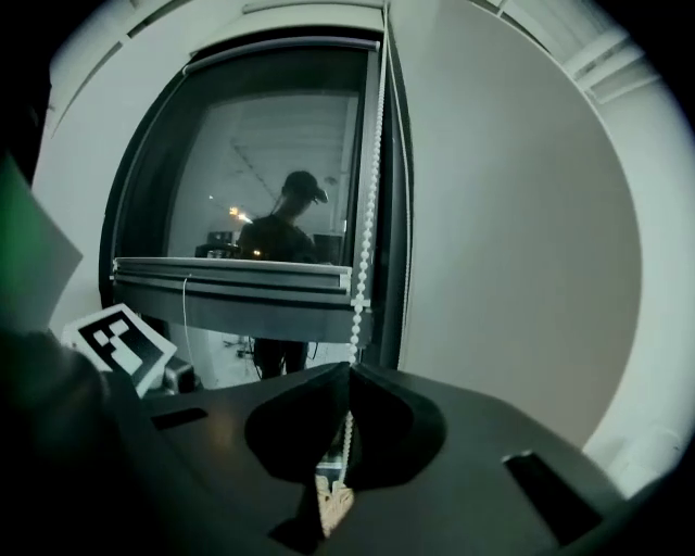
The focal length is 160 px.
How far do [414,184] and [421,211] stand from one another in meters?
0.057

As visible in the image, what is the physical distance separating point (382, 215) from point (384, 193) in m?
0.037

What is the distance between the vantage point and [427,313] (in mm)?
187

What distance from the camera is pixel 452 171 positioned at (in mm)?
140

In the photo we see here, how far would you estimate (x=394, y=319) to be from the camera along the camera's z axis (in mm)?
233

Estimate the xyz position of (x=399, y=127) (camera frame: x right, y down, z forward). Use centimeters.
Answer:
(8.9, -26.9, 22.8)

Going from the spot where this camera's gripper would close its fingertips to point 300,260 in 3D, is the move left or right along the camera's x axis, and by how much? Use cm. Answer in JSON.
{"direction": "left", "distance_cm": 7.6}

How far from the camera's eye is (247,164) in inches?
10.57

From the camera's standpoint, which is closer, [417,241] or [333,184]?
[417,241]

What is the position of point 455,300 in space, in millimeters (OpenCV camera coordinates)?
(101, 22, 140)

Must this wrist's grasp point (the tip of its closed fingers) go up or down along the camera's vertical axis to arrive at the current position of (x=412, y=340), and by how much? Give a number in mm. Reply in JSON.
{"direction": "down", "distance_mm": 37}

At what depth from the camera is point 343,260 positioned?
0.272 m

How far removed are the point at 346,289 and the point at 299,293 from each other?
2.99 inches

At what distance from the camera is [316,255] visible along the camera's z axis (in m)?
0.272

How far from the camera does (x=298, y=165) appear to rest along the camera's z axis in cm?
27.3

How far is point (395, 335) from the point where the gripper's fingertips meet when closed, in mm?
153

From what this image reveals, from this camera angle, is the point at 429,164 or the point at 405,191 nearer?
the point at 429,164

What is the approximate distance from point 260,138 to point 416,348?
497 millimetres

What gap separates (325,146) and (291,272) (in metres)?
0.258

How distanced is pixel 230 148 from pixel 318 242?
1.045 ft

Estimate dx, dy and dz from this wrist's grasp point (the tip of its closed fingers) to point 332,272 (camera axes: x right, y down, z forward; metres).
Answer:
(-0.020, -0.061, 0.156)

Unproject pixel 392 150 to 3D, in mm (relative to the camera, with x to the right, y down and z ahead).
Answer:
(72, -212, 229)

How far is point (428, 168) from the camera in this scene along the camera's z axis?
186 mm

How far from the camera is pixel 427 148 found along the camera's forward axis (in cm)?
18.3

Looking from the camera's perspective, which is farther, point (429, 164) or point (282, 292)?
point (282, 292)
